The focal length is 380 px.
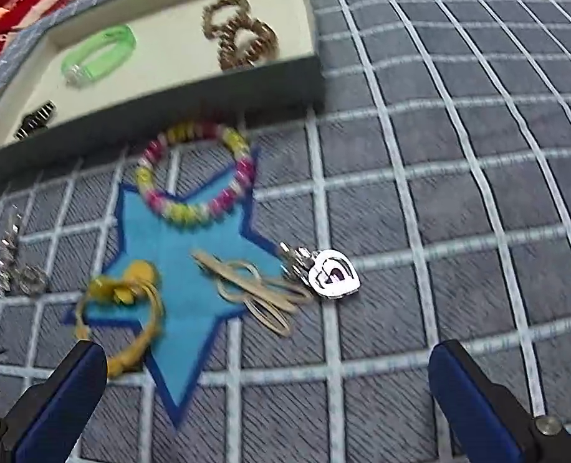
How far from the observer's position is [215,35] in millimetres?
269

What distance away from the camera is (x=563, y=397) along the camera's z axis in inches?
4.34

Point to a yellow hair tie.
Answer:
(121, 315)

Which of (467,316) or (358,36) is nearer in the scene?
(467,316)

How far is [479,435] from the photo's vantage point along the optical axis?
7.3 cm

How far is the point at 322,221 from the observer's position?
17.1 cm

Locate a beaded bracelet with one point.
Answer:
(195, 175)

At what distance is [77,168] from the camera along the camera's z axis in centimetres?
22.9

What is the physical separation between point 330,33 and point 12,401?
0.31 m

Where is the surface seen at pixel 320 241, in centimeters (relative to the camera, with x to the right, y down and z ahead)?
(1.5, 0.4, 16.7)

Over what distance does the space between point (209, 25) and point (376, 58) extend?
0.462ft

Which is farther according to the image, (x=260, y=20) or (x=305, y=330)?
(x=260, y=20)

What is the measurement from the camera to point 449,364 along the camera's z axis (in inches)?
3.80

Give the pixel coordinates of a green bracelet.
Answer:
(100, 54)

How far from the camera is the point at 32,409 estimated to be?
0.219 feet

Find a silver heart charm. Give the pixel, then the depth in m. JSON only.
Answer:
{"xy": [332, 274], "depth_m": 0.156}

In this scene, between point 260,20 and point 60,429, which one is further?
point 260,20

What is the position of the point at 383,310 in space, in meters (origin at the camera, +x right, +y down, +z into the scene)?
(0.039, 0.031, 0.146)

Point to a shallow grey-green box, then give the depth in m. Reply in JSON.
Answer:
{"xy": [151, 109], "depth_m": 0.202}

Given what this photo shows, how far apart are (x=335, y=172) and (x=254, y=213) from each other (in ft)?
0.14

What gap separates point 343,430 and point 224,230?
104 millimetres

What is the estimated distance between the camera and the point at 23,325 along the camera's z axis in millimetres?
176
